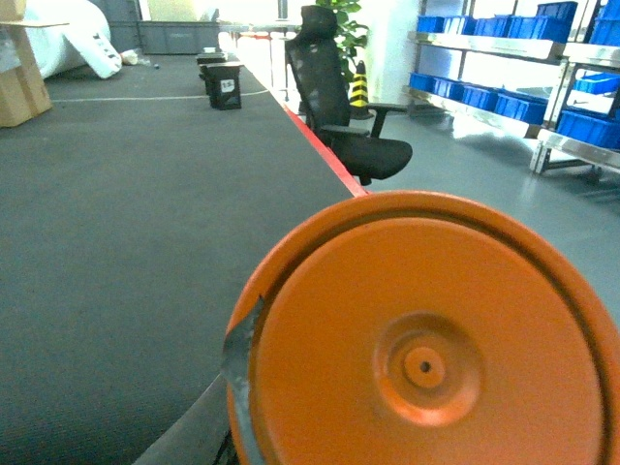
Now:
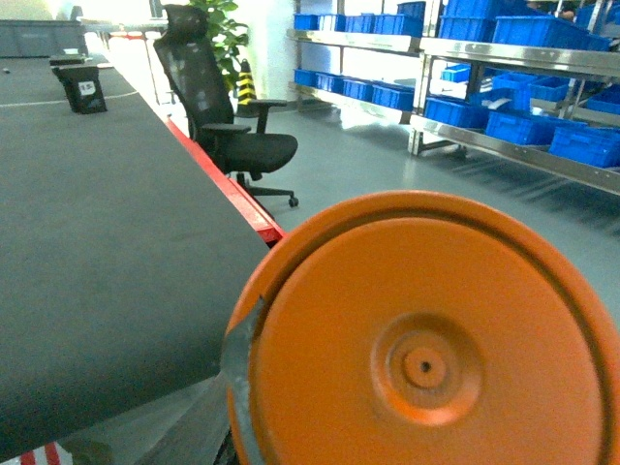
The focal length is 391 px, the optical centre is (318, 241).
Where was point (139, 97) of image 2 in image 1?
[270, 95]
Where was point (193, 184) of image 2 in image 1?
[328, 192]
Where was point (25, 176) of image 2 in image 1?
[173, 168]
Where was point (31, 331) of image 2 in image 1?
[184, 337]
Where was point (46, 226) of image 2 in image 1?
[192, 221]
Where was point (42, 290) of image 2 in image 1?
[191, 291]
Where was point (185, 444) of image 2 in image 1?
on the gripper
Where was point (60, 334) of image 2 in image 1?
[210, 346]
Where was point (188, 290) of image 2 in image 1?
hidden
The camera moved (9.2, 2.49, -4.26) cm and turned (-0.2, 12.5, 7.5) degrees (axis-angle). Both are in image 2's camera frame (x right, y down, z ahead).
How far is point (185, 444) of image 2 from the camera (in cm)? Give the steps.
Match in image 1: it moves with the camera, so can't triangulate
Depth by eye ≈ 6.9 cm
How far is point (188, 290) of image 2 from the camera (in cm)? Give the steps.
Match in image 1: hidden, so can't triangulate
Depth by eye ≈ 46.8 cm
